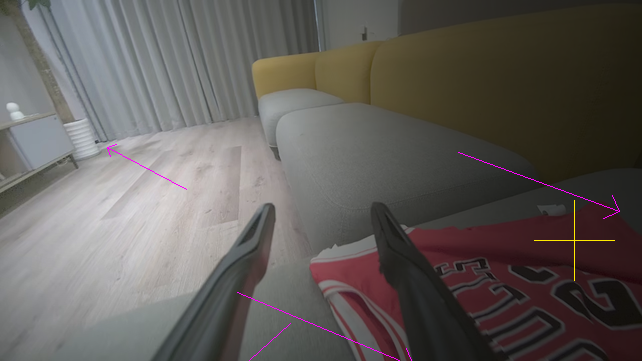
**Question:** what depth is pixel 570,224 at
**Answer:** 31 cm

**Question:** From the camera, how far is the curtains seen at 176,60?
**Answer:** 284 cm

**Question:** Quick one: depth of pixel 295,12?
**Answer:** 297 cm

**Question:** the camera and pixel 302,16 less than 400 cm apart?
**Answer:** Yep

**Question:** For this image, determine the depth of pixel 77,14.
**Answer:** 240 cm

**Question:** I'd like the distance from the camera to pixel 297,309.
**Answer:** 26 cm

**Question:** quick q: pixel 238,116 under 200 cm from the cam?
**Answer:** Nope

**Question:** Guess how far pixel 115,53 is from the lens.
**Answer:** 264 cm

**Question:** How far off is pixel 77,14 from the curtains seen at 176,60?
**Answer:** 102 cm

